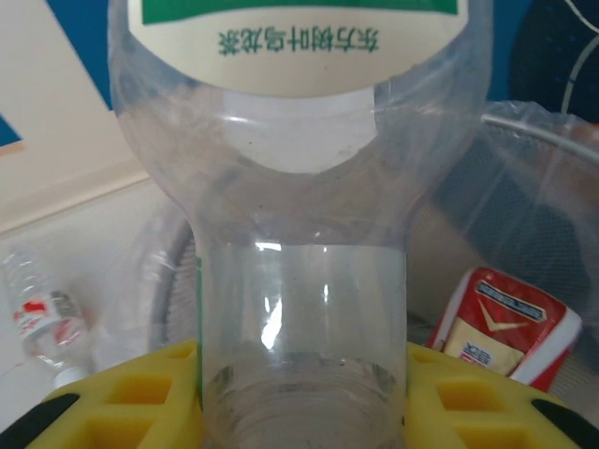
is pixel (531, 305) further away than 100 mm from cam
yes
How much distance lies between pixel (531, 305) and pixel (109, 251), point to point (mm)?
roughly 530 mm
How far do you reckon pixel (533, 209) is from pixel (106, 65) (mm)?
My estimate is 531 mm.
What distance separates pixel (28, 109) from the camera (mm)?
493 mm or so.
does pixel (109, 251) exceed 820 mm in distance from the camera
no
